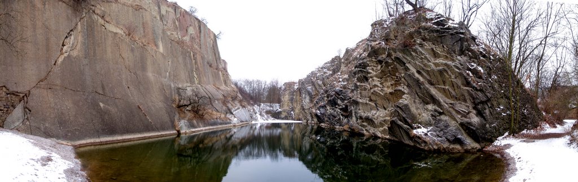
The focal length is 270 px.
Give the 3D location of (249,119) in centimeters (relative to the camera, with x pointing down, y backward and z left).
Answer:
(560, -5419, 779)

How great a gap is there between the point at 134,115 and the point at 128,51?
6261 mm

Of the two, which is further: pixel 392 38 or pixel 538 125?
pixel 392 38

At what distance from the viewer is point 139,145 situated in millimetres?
17188

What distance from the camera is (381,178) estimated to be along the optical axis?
1206 cm

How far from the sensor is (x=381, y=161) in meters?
15.9

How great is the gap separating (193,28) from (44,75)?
24625mm

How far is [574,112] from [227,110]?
36.6 metres

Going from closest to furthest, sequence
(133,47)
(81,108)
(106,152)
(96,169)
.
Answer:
(96,169), (106,152), (81,108), (133,47)

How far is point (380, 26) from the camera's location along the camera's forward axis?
3000cm

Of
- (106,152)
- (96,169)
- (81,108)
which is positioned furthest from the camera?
(81,108)

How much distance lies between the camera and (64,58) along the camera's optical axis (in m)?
17.1

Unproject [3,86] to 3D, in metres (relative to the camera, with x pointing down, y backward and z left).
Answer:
(-0.23, -13.86, 14.49)

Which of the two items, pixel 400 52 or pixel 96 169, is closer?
pixel 96 169

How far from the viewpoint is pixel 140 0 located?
27312 millimetres

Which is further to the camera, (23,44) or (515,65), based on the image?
(515,65)

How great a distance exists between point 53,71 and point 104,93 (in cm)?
321

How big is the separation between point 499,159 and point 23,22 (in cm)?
2740

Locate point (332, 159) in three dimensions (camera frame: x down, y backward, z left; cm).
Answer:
(433, -1716, -271)

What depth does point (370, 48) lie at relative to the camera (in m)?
29.8

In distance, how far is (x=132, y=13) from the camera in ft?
82.6

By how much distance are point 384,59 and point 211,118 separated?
70.6 feet

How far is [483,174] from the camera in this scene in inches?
445
